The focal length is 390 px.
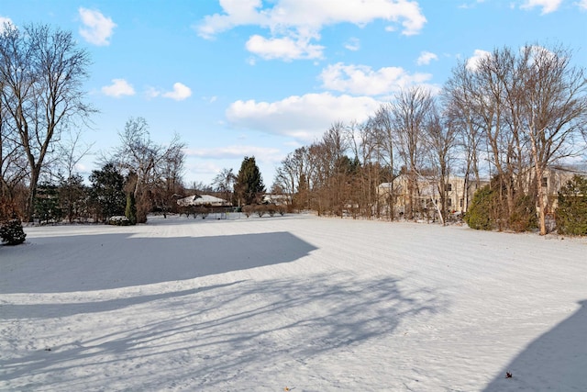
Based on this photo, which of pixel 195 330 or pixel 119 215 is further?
pixel 119 215

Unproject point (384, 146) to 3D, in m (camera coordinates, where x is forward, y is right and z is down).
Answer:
(37.25, 8.68, -4.71)

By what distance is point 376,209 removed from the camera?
117ft

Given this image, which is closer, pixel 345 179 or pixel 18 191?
pixel 18 191

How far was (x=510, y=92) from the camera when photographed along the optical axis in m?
22.3

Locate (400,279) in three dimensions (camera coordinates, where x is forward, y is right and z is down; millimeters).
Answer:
(8695, 2373, 1853)

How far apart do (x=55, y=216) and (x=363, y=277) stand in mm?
25980

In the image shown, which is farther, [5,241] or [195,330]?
[5,241]

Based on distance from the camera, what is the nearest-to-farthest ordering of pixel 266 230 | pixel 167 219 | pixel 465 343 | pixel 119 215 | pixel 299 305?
pixel 465 343 → pixel 299 305 → pixel 266 230 → pixel 119 215 → pixel 167 219

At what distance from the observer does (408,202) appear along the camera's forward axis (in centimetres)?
3372

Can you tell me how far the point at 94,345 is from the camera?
14.8 feet

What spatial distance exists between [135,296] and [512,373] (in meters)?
5.83

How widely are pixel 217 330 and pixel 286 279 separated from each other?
3.55m

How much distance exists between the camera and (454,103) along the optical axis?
93.3ft

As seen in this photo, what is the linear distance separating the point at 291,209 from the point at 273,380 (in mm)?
47699

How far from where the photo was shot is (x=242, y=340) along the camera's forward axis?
4.86m

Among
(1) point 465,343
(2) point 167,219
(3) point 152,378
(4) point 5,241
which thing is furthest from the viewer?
(2) point 167,219

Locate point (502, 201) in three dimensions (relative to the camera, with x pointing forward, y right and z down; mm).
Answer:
(20969, 11173, 295)

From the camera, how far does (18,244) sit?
14398mm

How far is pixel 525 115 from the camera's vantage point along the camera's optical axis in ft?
70.6

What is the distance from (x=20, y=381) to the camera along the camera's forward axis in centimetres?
349

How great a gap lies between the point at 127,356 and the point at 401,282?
5903mm

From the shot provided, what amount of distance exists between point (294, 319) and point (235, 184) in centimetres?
5877
